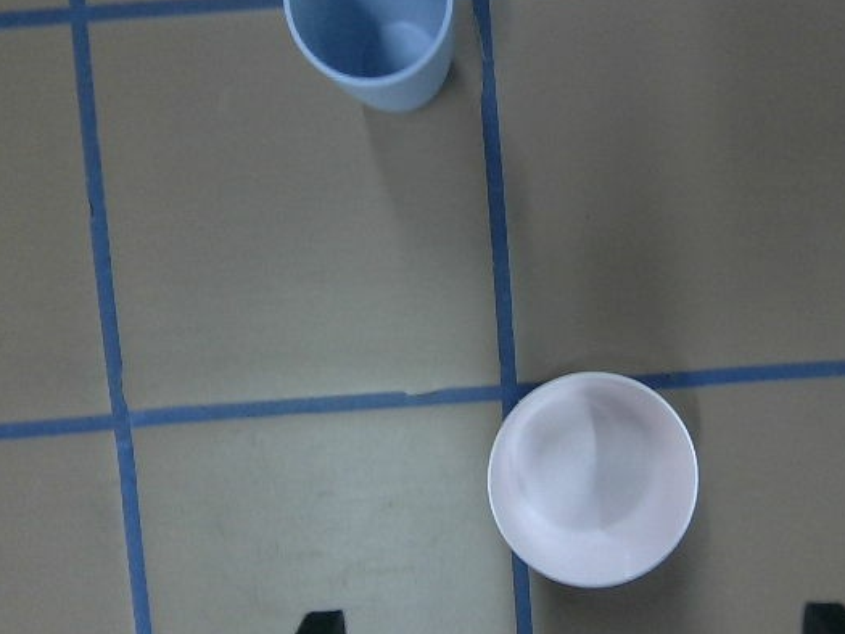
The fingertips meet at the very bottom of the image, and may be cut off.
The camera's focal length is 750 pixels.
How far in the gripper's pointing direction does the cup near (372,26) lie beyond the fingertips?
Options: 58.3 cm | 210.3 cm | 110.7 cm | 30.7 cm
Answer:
30.7 cm
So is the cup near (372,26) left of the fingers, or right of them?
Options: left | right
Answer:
left
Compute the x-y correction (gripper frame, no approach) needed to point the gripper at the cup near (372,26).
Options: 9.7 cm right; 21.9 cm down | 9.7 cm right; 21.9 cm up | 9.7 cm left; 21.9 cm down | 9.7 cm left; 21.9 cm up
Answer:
9.7 cm left; 21.9 cm up
